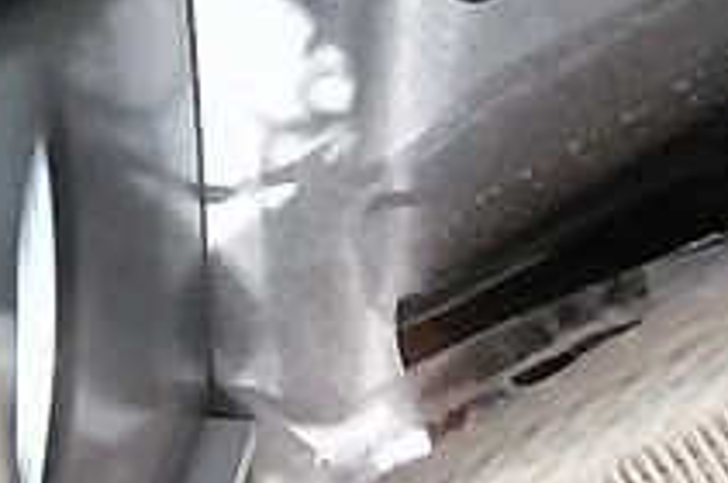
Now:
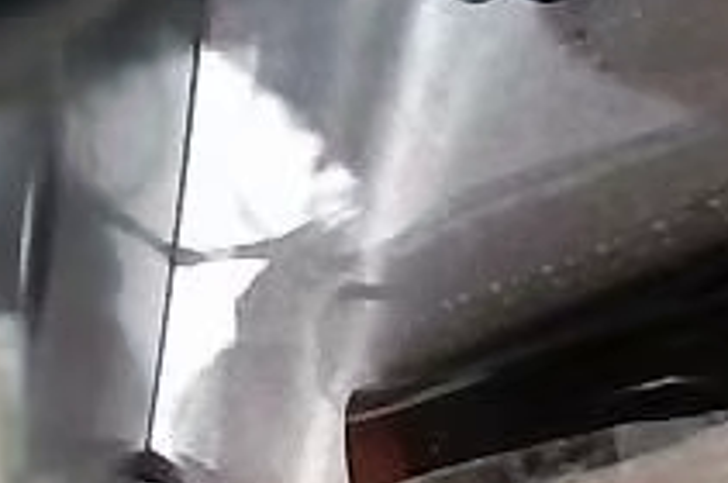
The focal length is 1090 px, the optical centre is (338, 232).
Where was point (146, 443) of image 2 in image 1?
[207, 380]
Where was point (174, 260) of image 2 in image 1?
[203, 199]
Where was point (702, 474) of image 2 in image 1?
out of view
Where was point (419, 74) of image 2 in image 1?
out of view
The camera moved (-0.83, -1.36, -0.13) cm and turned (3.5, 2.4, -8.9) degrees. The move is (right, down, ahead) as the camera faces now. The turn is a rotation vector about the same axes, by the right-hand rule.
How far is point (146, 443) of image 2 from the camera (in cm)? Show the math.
In image 1: (207, 380)
Lens distortion: small
Corrected for the turn = (207, 380) rotated by (-3.5, -2.4, 8.9) degrees = (132, 423)
Disparity in y = 423 - 443 = -20 px
Pixels from centre = 423 - 232 = 191 px
Depth = (focal length * move down - pixels from centre * move ahead) / disparity = (1090 * (-1.36) - 191 * (-0.13)) / (-20) = (-1482.4 - (-24.83)) / (-20) = -1457.57 / (-20) = 72.9 cm
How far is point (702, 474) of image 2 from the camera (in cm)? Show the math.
In image 1: out of view, so can't triangulate
Depth by eye: about 24.8 cm
